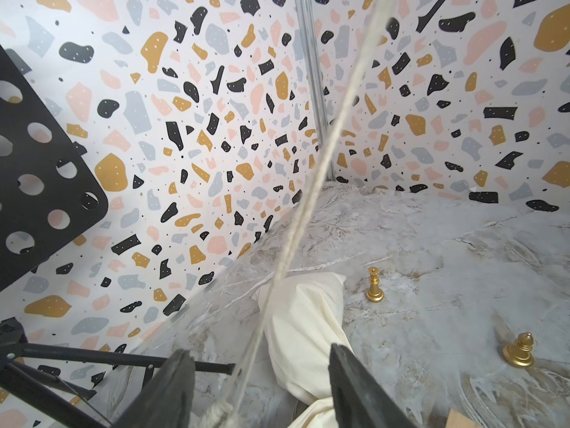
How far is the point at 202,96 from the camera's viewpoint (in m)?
0.55

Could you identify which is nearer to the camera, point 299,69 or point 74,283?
point 74,283

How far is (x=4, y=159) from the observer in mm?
224

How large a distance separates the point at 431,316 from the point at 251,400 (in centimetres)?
32.5

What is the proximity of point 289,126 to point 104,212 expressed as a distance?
584 mm

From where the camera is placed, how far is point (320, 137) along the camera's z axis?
88.6 cm

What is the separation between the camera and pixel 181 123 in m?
0.52

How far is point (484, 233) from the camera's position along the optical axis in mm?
547

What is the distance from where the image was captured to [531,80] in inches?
20.86

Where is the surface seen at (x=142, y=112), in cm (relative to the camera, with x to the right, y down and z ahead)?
(-28.8, -19.0, 46.1)

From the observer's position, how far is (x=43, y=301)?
38.8 centimetres

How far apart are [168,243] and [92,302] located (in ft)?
0.59

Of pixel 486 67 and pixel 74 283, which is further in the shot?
pixel 486 67

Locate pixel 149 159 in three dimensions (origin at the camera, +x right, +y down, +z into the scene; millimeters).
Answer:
(-289, -106, 484)

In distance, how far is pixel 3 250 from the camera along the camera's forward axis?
0.694ft

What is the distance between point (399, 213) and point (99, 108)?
0.70 m

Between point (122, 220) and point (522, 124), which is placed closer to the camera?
point (122, 220)
